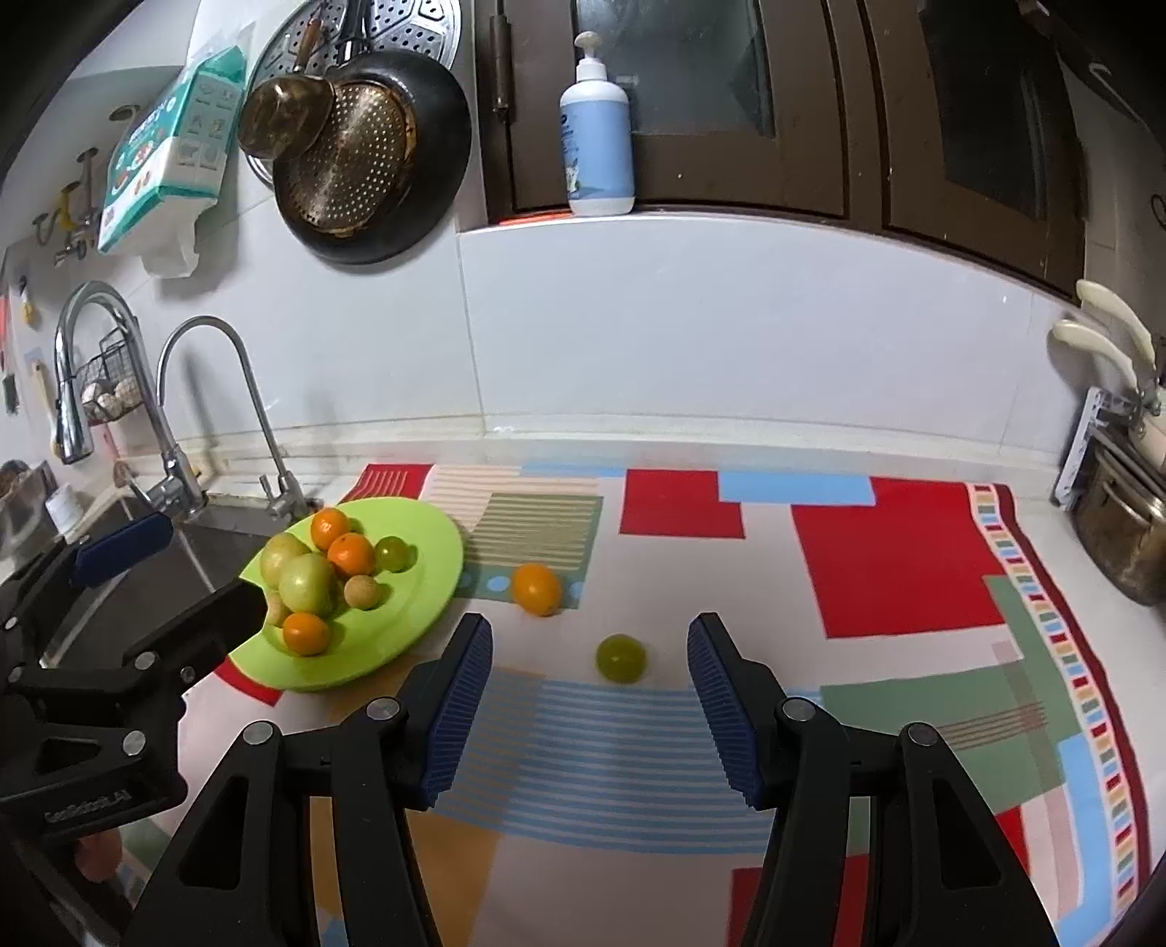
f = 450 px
Q1. Would pulling the orange @ (536, 586) toward the curved faucet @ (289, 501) mean dragging it to the right in the image?
A1. no

Q2. If the curved faucet should be pushed toward the orange @ (536, 586), do the fingers go on its left or right side in the camera image?
A2. left

